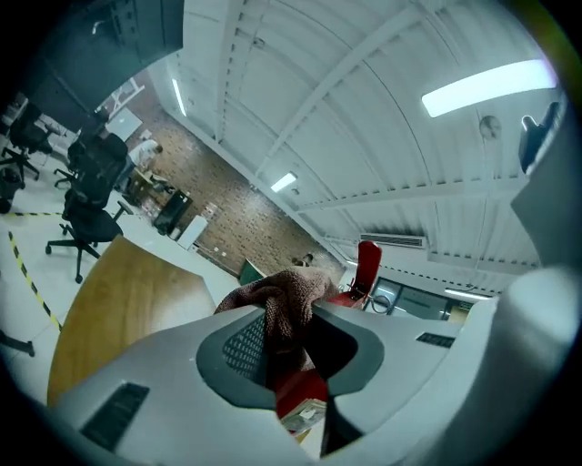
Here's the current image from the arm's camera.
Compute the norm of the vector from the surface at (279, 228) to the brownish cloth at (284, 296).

4.23 m

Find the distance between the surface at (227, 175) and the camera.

3.54 m

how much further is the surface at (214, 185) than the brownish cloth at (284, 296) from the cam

3.28 m

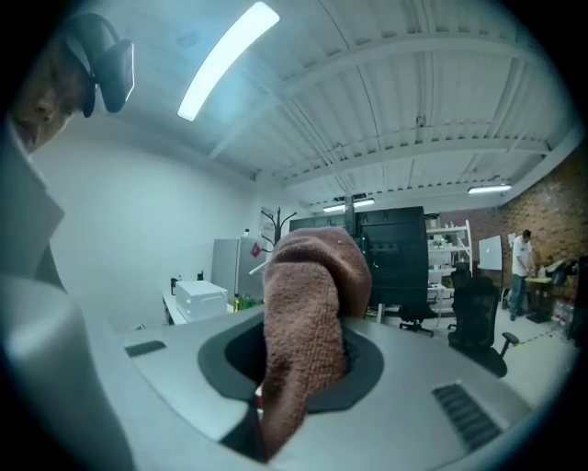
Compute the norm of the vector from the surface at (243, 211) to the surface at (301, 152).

1.38 m

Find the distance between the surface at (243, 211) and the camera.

2.30 m

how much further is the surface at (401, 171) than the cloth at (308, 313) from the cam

2.10 m

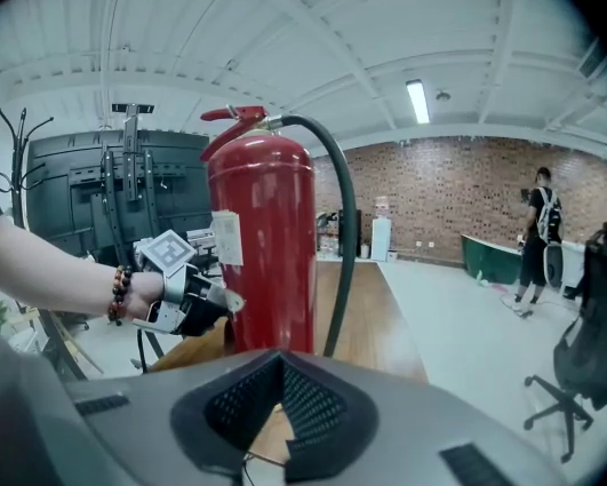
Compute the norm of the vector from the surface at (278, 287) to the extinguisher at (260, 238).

0.05 m

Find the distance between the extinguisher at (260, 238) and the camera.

0.16 m

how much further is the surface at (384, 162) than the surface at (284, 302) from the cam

3.25 m

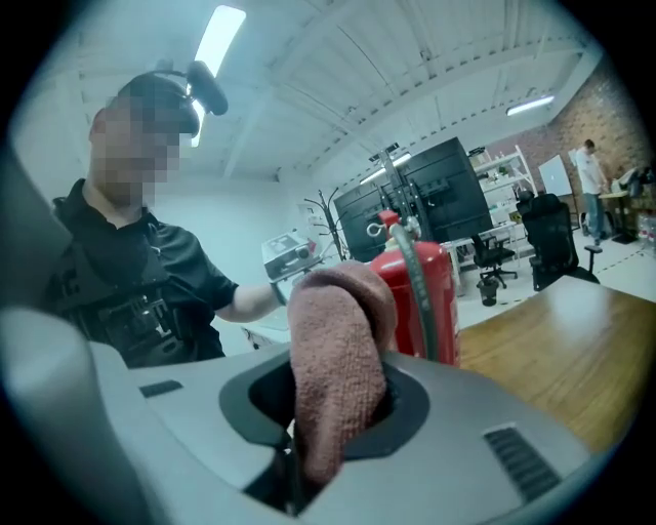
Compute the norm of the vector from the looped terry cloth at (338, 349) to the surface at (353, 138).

2.83 m

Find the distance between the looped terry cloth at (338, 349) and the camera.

0.07 m

